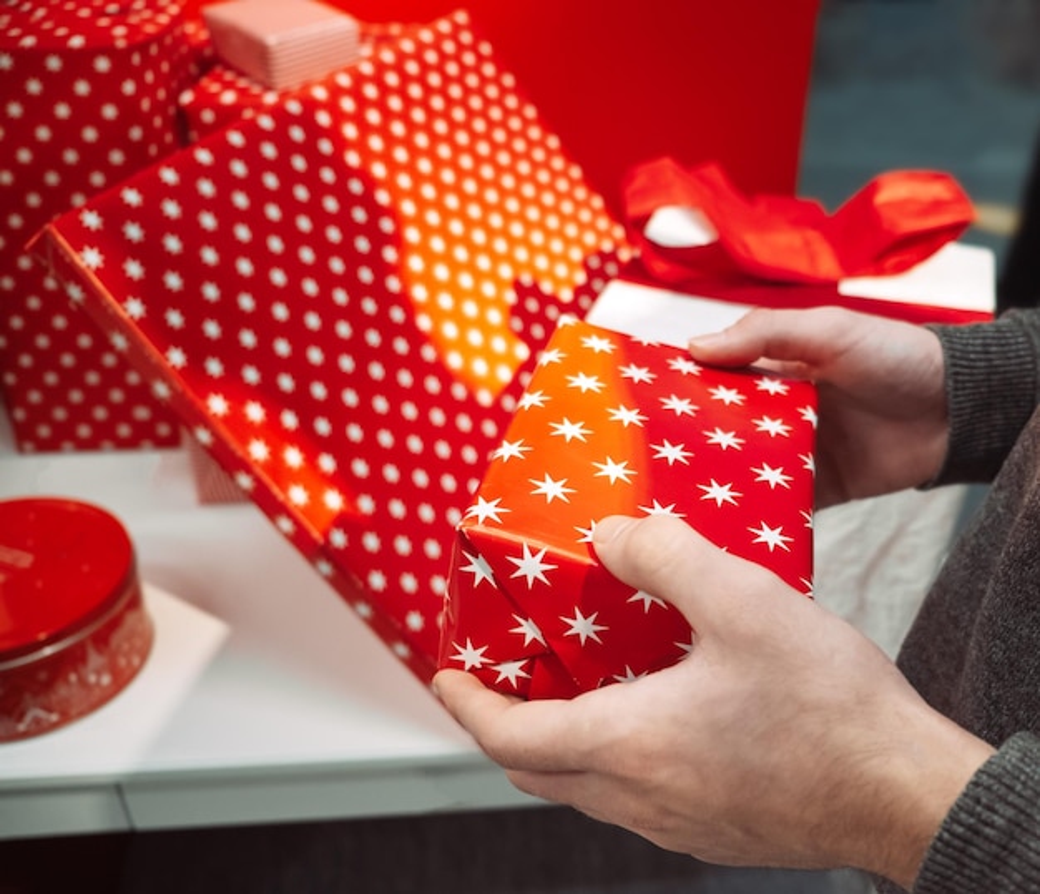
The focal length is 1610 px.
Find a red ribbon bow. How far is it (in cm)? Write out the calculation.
Pixel: (796, 225)
Edges: (630, 225), (966, 228)
Apparent size = √((966 - 630)² + (228 - 225)²) = 336 px
Real size ≈ 17.7 cm
Depth = focal length · real size / apparent size = 1610 · 17.7 / 336 = 84.8 cm
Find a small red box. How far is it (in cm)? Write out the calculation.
Pixel: (620, 467)
Edges: (451, 667), (773, 374)
Apparent size = √((773 - 451)² + (667 - 374)²) = 435 px
Real size ≈ 15.8 cm
Depth = focal length · real size / apparent size = 1610 · 15.8 / 435 = 58.5 cm
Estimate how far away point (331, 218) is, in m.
0.741
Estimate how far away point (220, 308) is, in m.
0.686
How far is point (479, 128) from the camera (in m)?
0.851
